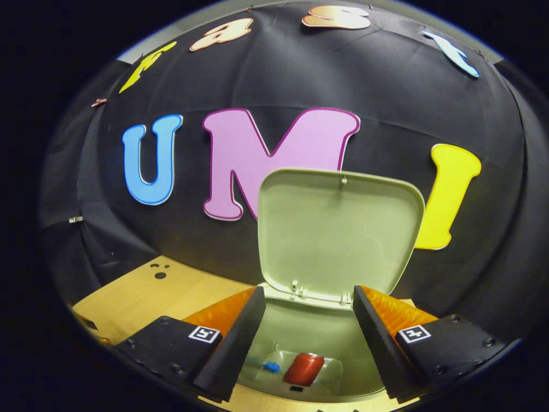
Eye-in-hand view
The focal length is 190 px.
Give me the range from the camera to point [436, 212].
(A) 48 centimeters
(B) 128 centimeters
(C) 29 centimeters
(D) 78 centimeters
C
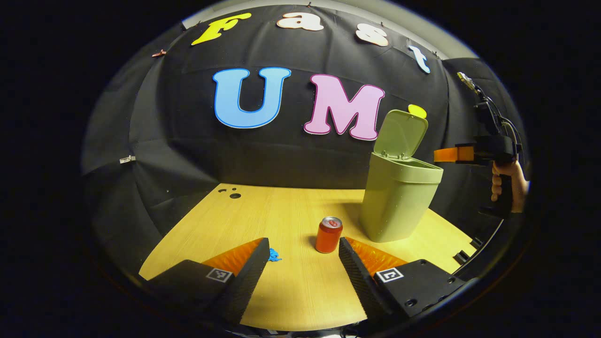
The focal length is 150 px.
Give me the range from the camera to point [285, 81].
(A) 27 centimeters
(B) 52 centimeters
B
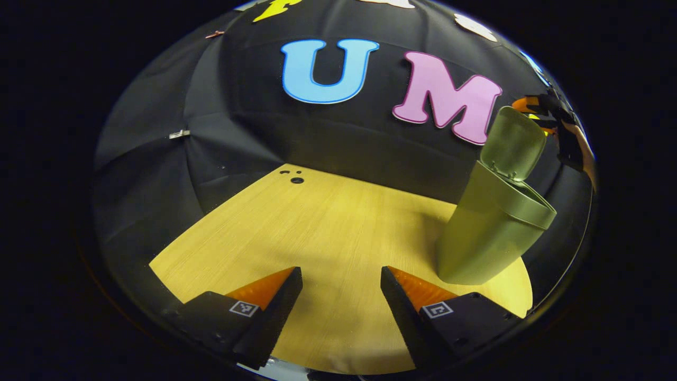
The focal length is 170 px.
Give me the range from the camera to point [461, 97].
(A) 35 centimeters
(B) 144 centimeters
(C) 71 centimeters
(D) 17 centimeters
A
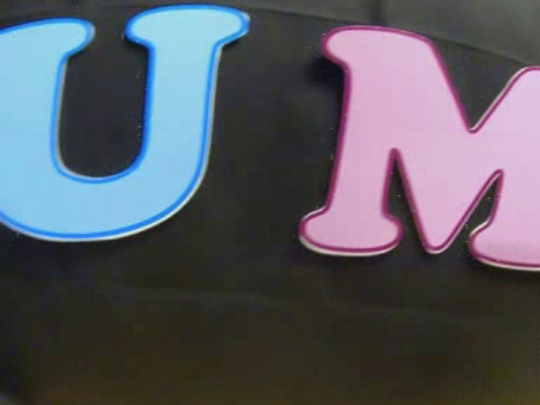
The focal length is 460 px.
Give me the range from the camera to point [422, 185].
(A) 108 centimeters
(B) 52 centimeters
B
